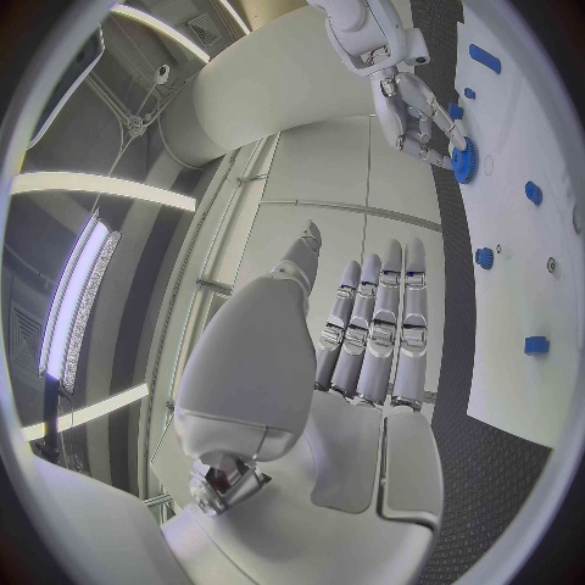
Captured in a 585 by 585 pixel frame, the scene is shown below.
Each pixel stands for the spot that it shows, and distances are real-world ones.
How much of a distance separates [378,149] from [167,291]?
2.14 m

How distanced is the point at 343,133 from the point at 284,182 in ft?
2.07

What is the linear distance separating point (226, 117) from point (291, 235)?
1.07 m

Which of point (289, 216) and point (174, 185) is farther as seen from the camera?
point (174, 185)

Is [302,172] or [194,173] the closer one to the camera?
[302,172]

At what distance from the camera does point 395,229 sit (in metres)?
0.87

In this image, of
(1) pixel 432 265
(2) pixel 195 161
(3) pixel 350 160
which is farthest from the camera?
(2) pixel 195 161

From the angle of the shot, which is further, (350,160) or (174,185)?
(174,185)

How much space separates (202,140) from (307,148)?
103.7cm

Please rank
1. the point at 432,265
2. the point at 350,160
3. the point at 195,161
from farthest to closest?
the point at 195,161, the point at 350,160, the point at 432,265

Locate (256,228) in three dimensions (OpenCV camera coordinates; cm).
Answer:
(-31.1, -42.6, 124.9)

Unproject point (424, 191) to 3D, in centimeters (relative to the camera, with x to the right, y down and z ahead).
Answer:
(86.4, -55.5, 82.4)

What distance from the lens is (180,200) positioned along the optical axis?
1142 millimetres

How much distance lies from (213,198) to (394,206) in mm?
1933

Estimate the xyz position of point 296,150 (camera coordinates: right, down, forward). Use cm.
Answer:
(0.9, -104.3, 127.0)

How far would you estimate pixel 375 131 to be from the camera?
102.6 centimetres

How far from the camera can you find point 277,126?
1.17 metres

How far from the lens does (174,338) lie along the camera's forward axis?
1540 millimetres

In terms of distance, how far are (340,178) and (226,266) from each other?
142.2 centimetres

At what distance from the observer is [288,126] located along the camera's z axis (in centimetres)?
117.6

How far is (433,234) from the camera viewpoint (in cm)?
78.5

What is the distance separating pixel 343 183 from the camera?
104.8 centimetres

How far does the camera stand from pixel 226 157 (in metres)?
1.74
